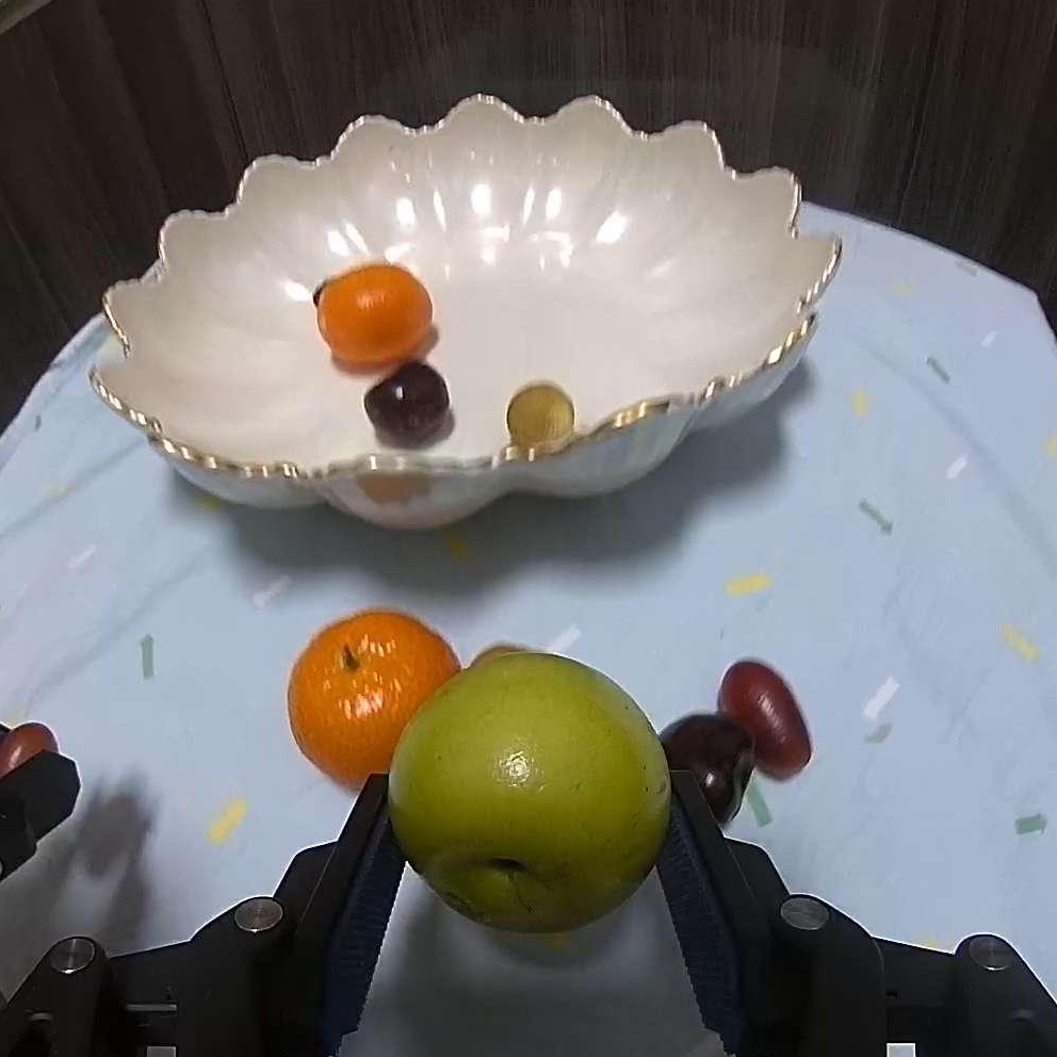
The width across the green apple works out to 0.044 m.
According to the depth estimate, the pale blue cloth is 0.202 m from the camera.
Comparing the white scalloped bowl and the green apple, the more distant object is the white scalloped bowl.
